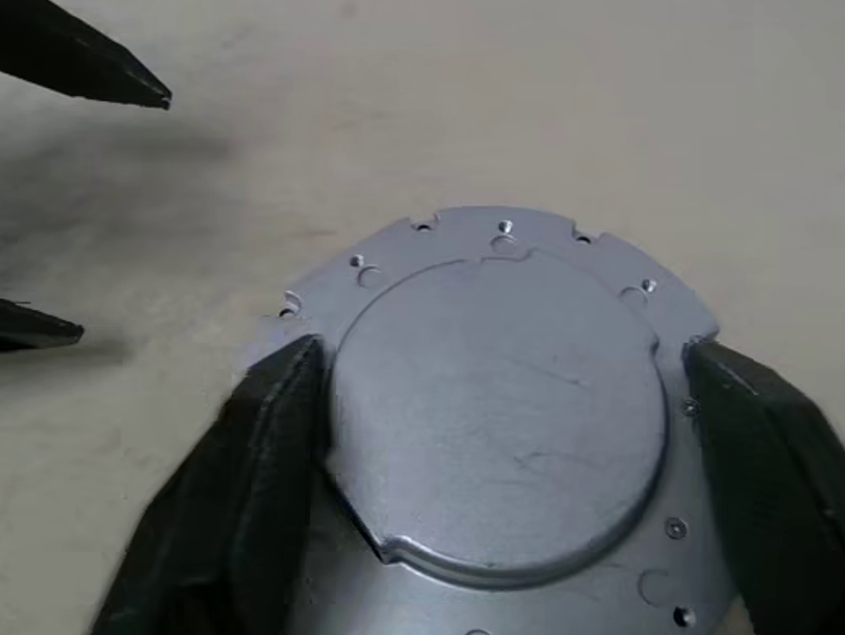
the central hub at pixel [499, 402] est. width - 50 mm
